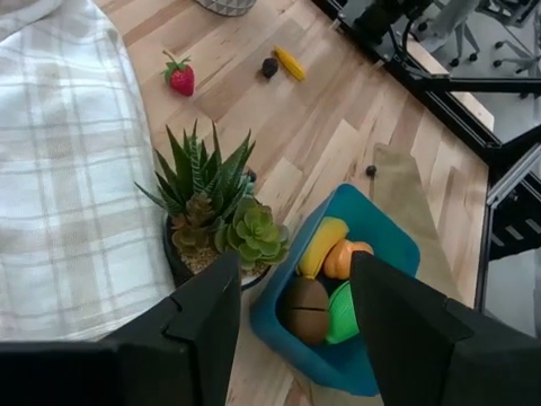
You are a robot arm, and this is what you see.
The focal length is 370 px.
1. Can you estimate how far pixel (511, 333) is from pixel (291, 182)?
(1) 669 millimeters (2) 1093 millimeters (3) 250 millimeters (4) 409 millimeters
4
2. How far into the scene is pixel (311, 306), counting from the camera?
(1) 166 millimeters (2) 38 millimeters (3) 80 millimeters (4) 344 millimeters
4
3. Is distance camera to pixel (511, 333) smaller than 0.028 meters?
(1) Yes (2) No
2
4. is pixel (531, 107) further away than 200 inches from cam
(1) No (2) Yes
1
